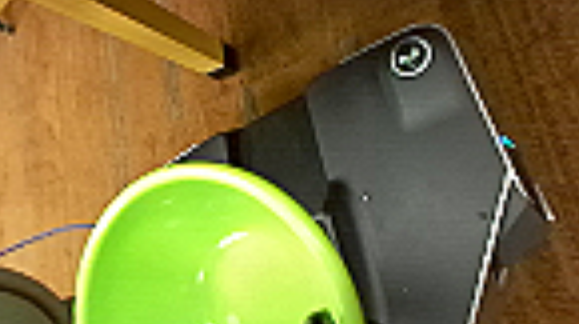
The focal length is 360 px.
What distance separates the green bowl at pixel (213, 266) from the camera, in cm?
around 16.1cm

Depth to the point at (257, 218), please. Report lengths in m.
around 0.159m

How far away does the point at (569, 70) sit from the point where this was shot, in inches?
around 24.7in

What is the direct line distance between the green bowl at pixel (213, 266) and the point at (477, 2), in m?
around 0.760m

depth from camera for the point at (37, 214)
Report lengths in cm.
around 164.8cm

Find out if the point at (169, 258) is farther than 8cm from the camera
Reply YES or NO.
YES

